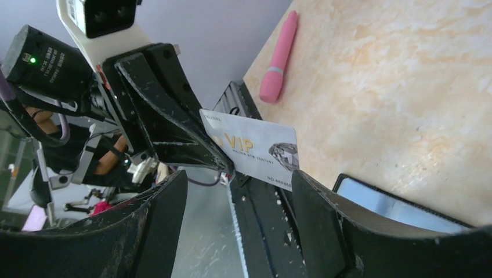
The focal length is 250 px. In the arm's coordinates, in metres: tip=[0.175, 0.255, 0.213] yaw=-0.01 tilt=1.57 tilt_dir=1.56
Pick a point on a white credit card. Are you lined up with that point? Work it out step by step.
White credit card: at (257, 142)
Where the gripper would land if lowered straight down: (407, 242)
Gap right in the picture ≈ 0.005 m, after correcting for the viewing angle (in raw pixels, the point is left of the landing spot)
Gap up in the picture ≈ 0.028 m
Picture right, in the arm's axes = (cos(yaw), sin(yaw)) = (cos(-0.01), sin(-0.01)) = (1.000, -0.010)
Picture up, in the arm's axes = (-sin(yaw), cos(yaw)) = (0.010, 1.000)
Move = gap right · picture right + gap up · picture up = 0.005 · (1.000, -0.010) + 0.028 · (0.010, 1.000) = (0.005, 0.028) m
New position = tip + move = (0.175, 0.255) + (0.005, 0.028) = (0.180, 0.283) m
Length of the move = √(0.005² + 0.028²) = 0.028 m
Lined up (within 0.02 m)? 0.028 ≥ 0.02, so no
